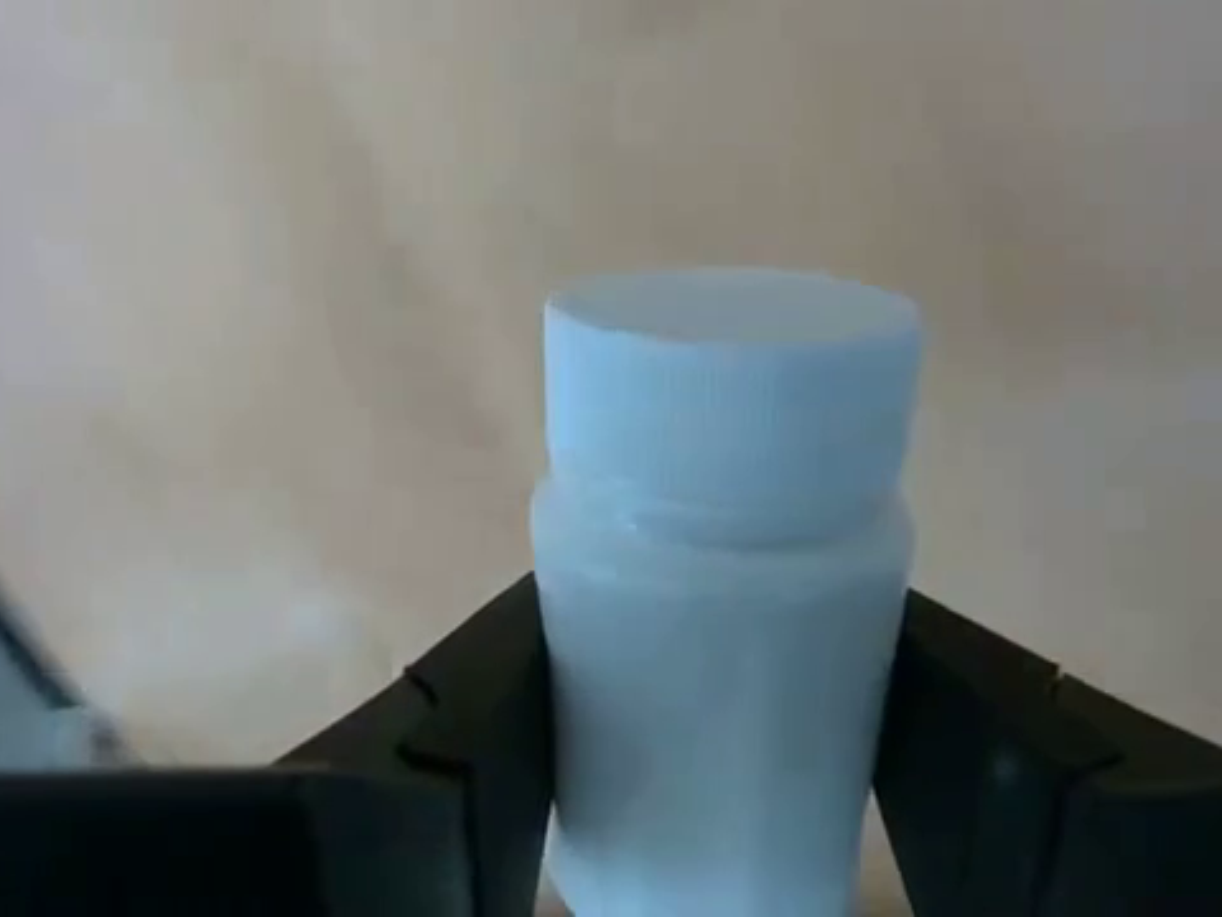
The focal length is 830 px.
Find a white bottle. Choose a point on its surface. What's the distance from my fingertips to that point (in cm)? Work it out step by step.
Where the fingertips would meet: at (700, 603), depth ≈ 10.9 cm
White bottle: at (721, 523), depth ≈ 7.2 cm
Forward = object depth - fingertip depth = 7.2 - 10.9 = -3.7 cm
Right of the fingertips ≈ -0.2 cm
Down from the fingertips ≈ -1.3 cm
Straight-line distance = √(forward² + right² + down²) = √((-3.7)² + (-0.2)² + (-1.3)²) = 3.9 cm
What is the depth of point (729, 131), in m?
0.13
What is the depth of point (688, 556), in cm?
7.3
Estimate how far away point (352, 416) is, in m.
0.18
